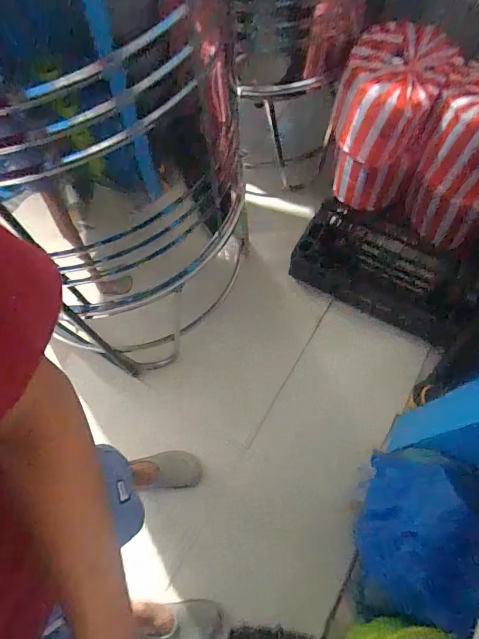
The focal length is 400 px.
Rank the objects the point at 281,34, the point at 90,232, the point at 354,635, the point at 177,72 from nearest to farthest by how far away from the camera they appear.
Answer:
1. the point at 177,72
2. the point at 90,232
3. the point at 354,635
4. the point at 281,34

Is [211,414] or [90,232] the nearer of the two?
[90,232]

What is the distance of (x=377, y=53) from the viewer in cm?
107.3

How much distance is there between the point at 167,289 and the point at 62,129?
46.1cm

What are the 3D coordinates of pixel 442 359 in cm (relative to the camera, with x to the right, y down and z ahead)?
(64.4, 12.6, 126.3)

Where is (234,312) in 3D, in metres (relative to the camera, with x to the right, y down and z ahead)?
(-0.019, -0.027, 1.489)

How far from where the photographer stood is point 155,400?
1.52m

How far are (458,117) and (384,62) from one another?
0.25 metres

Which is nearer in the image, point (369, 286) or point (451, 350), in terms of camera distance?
point (451, 350)

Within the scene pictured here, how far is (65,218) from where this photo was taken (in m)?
0.74

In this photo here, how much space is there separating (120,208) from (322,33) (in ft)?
2.82

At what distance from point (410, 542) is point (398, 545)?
0.101 ft

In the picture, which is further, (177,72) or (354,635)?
(354,635)

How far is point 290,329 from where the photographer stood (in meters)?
1.46

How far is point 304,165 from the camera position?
5.016ft

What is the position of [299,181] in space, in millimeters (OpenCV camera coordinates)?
(237, -538, 1562)

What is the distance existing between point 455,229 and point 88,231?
3.571ft

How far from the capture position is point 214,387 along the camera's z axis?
1507mm

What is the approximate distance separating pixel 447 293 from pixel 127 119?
1097 millimetres

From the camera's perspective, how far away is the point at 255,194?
1513 millimetres

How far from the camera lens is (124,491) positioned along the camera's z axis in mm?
620

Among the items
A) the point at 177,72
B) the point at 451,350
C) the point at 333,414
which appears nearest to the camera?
the point at 177,72

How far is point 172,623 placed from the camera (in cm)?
99.7
